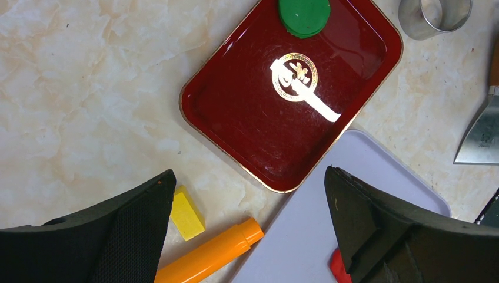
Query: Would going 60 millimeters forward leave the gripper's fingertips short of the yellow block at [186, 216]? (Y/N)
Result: N.
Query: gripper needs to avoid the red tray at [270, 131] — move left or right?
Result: Left.
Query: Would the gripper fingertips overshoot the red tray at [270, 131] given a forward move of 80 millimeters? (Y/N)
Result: N.
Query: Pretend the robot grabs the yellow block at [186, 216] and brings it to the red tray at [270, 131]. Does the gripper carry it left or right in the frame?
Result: Right.
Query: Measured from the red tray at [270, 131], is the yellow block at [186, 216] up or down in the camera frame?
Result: Down.
